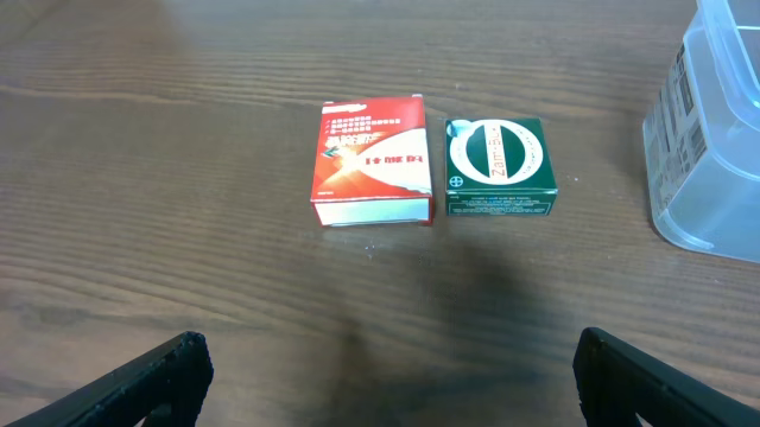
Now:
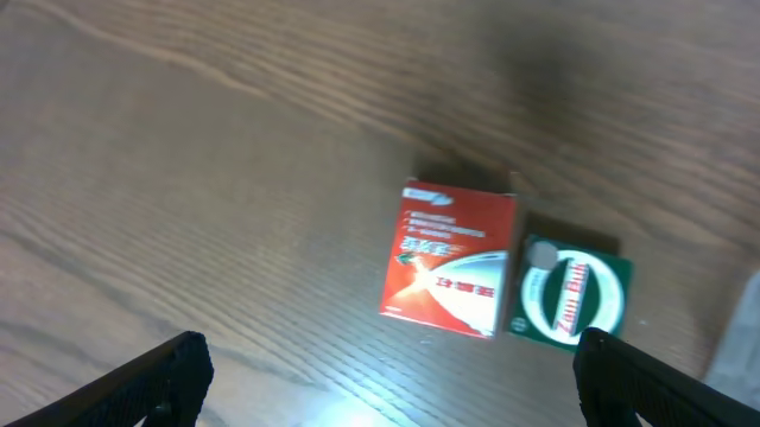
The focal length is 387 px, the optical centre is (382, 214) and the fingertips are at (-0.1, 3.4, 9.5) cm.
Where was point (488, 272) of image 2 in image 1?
[413, 143]
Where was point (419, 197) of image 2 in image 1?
[336, 110]
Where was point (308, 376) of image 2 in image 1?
[237, 319]
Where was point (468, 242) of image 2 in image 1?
[387, 128]
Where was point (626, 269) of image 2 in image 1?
[535, 126]
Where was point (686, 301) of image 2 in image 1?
[602, 155]
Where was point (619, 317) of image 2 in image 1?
[545, 153]
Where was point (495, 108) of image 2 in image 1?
[397, 73]
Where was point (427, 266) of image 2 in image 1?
[353, 153]
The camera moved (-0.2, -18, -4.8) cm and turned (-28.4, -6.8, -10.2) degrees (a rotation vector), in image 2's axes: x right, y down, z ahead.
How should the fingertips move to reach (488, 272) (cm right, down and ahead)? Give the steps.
In image 1: (413, 143)
Lens distortion: small
Corrected for the turn = (413, 143) rotated by (28.4, 6.8, 10.2) degrees = (511, -86)
Disparity in y = -86 - 272 = -358 px
Pixels from centre = -86 - 214 = -300 px
Depth = (focal length * move down - pixels from centre * move ahead) / disparity = (387 * (-18) - (-300) * (-4.8)) / (-358) = (-6966 - 1440) / (-358) = -8406 / (-358) = 23.5 cm
Right of the camera = (x - centre x) * depth / focal length = (488 - 382) * 23.5 / 387 = 6.4 cm
Down from the camera = (y - centre y) * depth / focal length = (272 - 214) * 23.5 / 387 = 3.5 cm
From the fingertips = (right, down, depth) - fingertips = (6.4, 3.5, 23.5) - (-0.1, 3.4, 9.5) = (6.5, 0.1, 14.0) cm
Would closing now pinch that exact spot? no
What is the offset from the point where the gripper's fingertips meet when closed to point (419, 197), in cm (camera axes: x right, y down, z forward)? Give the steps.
In image 1: (336, 110)
Lens distortion: small
Corrected for the turn = (336, 110) rotated by (28.4, 6.8, 10.2) degrees = (422, -155)
Disparity in y = -155 - 197 = -352 px
Pixels from centre = -155 - 214 = -369 px
Depth = (focal length * move down - pixels from centre * move ahead) / disparity = (387 * (-18) - (-369) * (-4.8)) / (-352) = (-6966 - 1771.2) / (-352) = -8737.2 / (-352) = 24.8 cm
Right of the camera = (x - centre x) * depth / focal length = (419 - 382) * 24.8 / 387 = 2.4 cm
Down from the camera = (y - centre y) * depth / focal length = (197 - 214) * 24.8 / 387 = -1.1 cm
From the fingertips = (right, down, depth) - fingertips = (2.4, -1.1, 24.8) - (-0.1, 3.4, 9.5) = (2.5, -4.5, 15.3) cm
Would closing now pinch that exact spot? no
